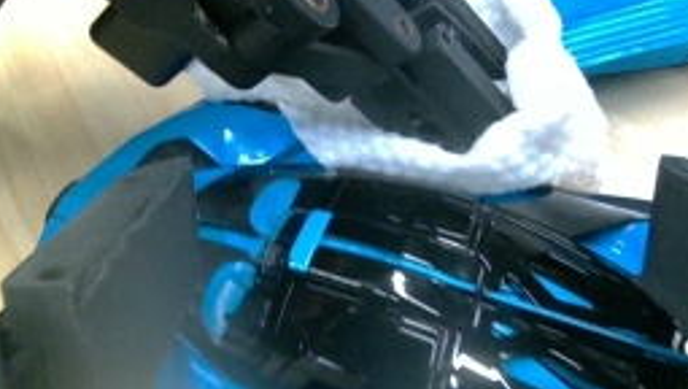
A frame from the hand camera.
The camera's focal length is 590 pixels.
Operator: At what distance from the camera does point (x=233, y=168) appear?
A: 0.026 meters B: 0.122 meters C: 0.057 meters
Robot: B
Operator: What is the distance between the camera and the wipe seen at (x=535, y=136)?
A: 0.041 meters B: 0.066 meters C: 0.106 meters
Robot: C
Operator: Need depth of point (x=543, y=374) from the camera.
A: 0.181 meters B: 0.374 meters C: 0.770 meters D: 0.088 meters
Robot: D
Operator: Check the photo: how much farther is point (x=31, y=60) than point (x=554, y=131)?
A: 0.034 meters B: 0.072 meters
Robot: B
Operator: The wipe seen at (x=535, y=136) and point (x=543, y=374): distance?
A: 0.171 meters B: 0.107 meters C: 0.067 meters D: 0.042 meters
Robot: D
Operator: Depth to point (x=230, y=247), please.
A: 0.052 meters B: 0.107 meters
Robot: B
